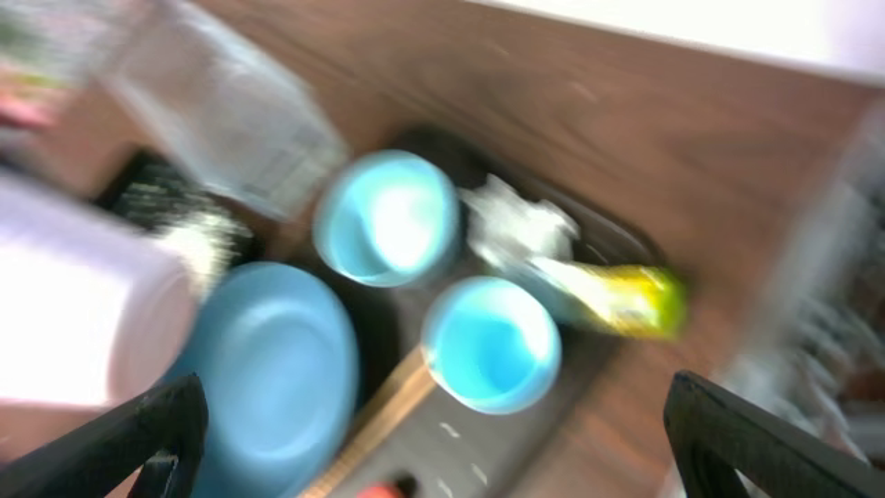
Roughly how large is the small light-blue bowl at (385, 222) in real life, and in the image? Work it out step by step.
Actual size ~ 12.5 cm
Edges: (338, 272), (440, 170)
Size in the image = sqrt((440 - 338)**2 + (272 - 170)**2) = 144 px
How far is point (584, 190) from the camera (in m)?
0.387
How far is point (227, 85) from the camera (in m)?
0.620
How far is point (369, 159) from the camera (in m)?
0.482
